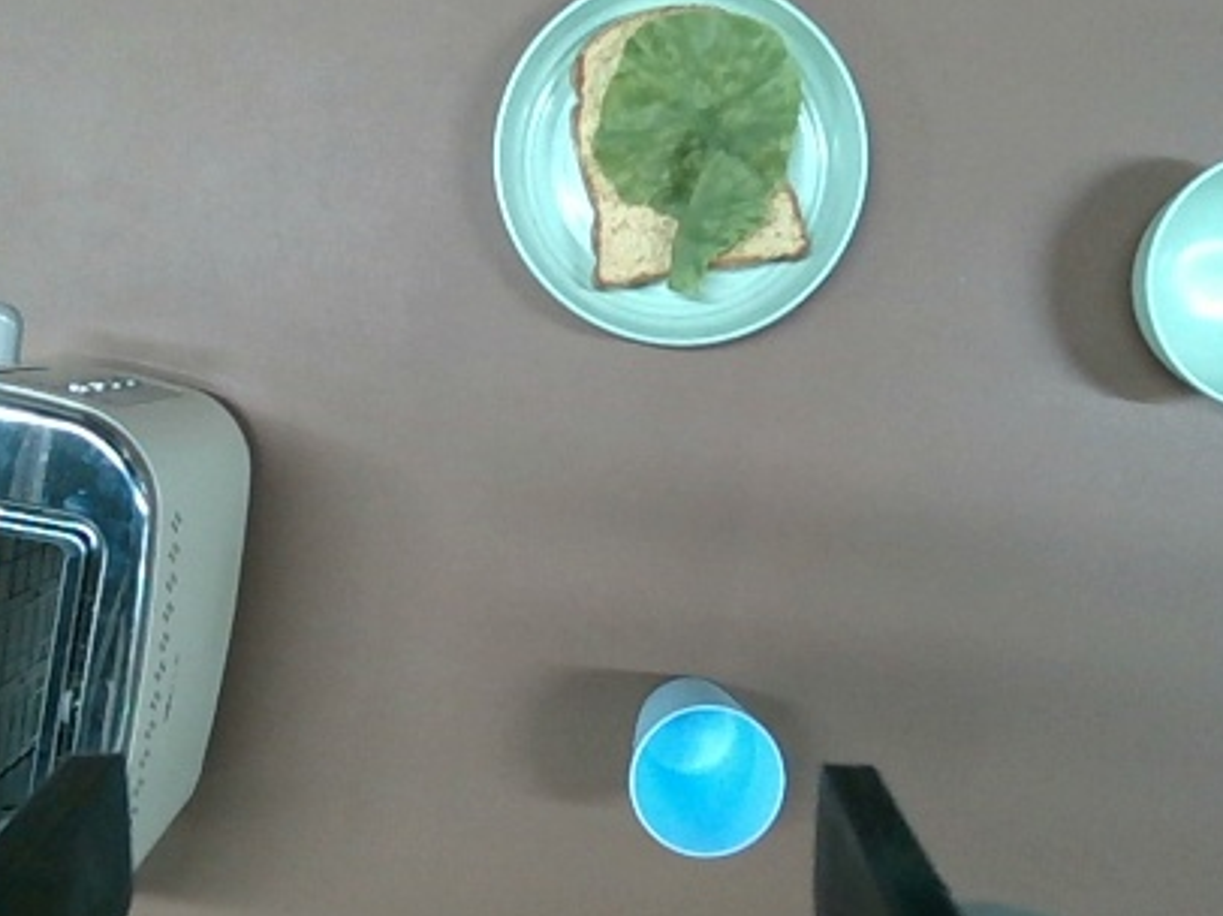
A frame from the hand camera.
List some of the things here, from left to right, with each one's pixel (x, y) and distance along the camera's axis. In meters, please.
- bread slice: [631, 239]; 0.628 m
- green lettuce leaf: [700, 112]; 0.617 m
- blue cup: [706, 778]; 0.626 m

